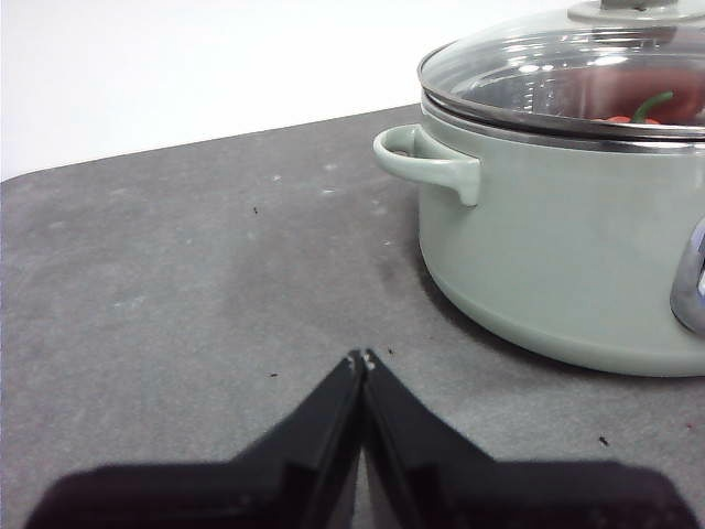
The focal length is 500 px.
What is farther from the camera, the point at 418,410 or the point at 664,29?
the point at 664,29

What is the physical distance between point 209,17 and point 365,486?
0.641 meters

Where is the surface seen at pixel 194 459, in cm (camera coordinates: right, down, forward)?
(-8.6, 10.1, 26.1)

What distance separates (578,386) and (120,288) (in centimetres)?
34.8

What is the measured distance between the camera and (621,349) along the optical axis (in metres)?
0.242

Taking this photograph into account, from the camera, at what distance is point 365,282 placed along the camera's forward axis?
381mm

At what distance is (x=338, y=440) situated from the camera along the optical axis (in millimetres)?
92

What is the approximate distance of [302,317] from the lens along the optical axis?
1.155 feet

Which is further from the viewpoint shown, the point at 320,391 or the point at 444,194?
the point at 444,194

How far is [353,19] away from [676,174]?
0.627 metres

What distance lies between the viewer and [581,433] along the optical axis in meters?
0.249

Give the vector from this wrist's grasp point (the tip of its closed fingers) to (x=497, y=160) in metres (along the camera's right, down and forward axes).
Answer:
(0.064, -0.076, 0.102)

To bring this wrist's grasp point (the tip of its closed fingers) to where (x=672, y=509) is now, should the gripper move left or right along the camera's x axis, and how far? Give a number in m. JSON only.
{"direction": "right", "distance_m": 0.033}

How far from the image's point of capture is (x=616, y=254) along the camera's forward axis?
219 millimetres

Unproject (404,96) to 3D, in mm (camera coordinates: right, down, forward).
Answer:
(70, -269, 799)

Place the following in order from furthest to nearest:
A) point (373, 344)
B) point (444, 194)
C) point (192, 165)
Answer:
point (192, 165)
point (373, 344)
point (444, 194)

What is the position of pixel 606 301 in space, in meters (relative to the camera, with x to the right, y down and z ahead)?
(0.113, 0.017, 0.232)

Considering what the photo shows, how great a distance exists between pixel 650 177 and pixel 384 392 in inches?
6.22

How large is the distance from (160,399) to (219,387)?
35mm

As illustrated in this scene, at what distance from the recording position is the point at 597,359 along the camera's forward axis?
9.96 inches

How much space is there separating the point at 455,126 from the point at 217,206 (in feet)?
1.123

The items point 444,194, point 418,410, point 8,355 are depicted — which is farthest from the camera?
point 8,355

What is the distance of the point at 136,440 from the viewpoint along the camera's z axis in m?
0.275

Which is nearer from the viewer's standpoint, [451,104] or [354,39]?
[451,104]

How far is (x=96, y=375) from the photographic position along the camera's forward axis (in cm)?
32.4

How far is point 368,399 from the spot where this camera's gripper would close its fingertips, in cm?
2.9

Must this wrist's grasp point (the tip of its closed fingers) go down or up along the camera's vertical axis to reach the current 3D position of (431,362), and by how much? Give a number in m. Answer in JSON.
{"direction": "down", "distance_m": 0.032}
